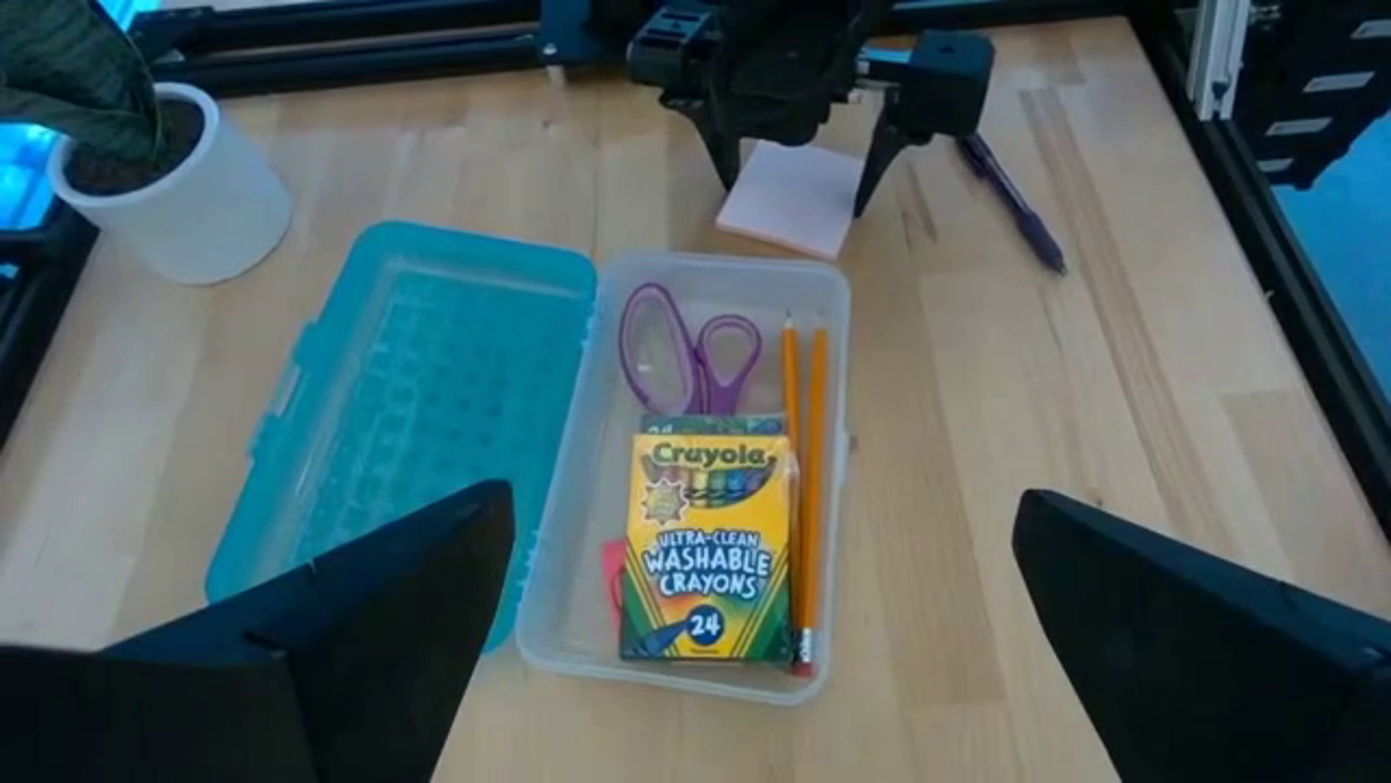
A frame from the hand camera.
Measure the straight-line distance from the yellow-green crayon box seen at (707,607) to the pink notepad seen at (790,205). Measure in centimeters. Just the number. 25.2
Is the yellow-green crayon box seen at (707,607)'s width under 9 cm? Yes.
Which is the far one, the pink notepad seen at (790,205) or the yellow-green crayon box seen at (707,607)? pink notepad
